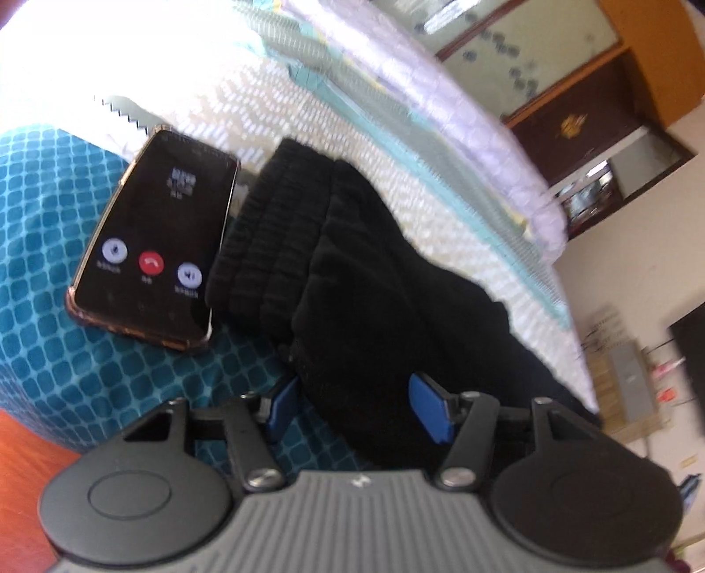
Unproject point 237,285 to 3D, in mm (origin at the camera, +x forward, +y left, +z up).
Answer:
(151, 60, 9)

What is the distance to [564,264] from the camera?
202.3 cm

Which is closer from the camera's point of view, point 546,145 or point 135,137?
point 135,137

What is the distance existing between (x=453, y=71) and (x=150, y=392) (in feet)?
7.815

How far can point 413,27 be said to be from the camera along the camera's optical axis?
1549 mm

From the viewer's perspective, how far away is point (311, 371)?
147 mm

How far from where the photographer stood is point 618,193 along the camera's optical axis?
6.952ft

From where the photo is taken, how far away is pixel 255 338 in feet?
0.578

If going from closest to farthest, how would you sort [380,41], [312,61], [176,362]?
[176,362]
[312,61]
[380,41]

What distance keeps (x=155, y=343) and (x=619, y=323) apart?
6.896 ft

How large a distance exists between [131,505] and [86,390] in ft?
0.332

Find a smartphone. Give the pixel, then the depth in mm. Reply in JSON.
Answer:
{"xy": [149, 237], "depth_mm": 151}

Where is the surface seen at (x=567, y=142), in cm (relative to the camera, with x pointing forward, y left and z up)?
(211.4, -173.3, 134.9)

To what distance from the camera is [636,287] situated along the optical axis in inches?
57.63

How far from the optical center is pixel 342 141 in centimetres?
40.1

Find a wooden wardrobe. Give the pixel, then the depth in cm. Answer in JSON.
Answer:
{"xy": [573, 109], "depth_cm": 185.7}

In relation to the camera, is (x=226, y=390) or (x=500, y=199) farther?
(x=500, y=199)

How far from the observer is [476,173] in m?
0.906

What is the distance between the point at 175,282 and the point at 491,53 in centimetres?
238.5

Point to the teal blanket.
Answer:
[53, 246]
